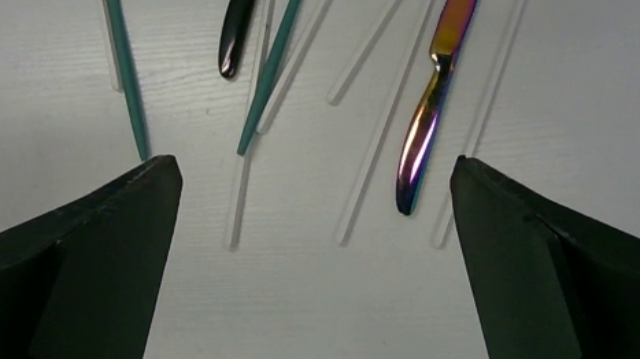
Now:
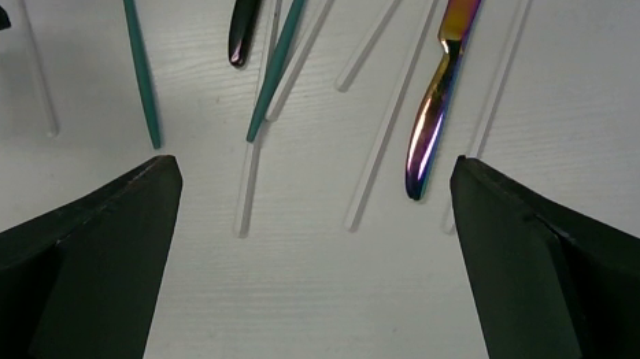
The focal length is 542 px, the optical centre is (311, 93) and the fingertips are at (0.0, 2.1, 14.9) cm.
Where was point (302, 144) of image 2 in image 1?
[293, 158]
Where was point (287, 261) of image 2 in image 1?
[277, 275]
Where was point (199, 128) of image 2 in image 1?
[188, 139]
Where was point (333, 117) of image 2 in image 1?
[324, 131]
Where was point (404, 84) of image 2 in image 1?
[396, 99]
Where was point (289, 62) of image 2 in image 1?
[281, 75]
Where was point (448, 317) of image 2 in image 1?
[438, 330]
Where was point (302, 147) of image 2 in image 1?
[293, 160]
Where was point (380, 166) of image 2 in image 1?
[371, 181]
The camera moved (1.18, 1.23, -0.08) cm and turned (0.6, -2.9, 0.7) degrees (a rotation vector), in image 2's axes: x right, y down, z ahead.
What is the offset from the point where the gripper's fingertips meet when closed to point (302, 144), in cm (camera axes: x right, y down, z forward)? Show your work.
Same point in image 1: (293, 158)
Lens distortion: small
With the camera's turn undone = (293, 158) rotated by (-0.6, 2.9, -0.7) degrees = (321, 164)
Disparity in y = 164 - 144 = 20 px
Pixels from centre = 164 - 93 = 71 px
Depth = (focal length * move down - pixels from centre * move ahead) / disparity = (542 * 1.23 - 71 * (-0.08)) / 20 = (666.66 - (-5.68)) / 20 = 672.34 / 20 = 33.6 cm
Right of the camera = (x - centre x) * depth / focal length = (302 - 311) * 33.6 / 542 = -0.6 cm
Down from the camera = (y - centre y) * depth / focal length = (144 - 93) * 33.6 / 542 = 3.2 cm
From the fingertips = (right, down, depth) - fingertips = (-0.6, 3.2, 33.6) - (0.0, 2.1, 14.9) = (-0.6, 1.1, 18.7) cm
If I closed now, would that point be between the fingertips? no
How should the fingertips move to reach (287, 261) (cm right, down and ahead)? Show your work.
Same point in image 1: (277, 275)
Lens distortion: small
With the camera's turn undone = (277, 275) rotated by (-0.6, 2.9, -0.7) degrees = (307, 281)
Disparity in x = 307 - 287 = 20 px
Pixels from centre = 307 - 311 = -4 px
Depth = (focal length * move right - pixels from centre * move ahead) / disparity = (542 * 1.18 - (-4) * (-0.08)) / 20 = (639.56 - 0.32) / 20 = 639.24 / 20 = 32.0 cm
Right of the camera = (x - centre x) * depth / focal length = (287 - 311) * 32.0 / 542 = -1.4 cm
Down from the camera = (y - centre y) * depth / focal length = (261 - 93) * 32.0 / 542 = 9.9 cm
From the fingertips = (right, down, depth) - fingertips = (-1.4, 9.9, 32.0) - (0.0, 2.1, 14.9) = (-1.4, 7.8, 17.1) cm
If I closed now, would that point be between the fingertips? no
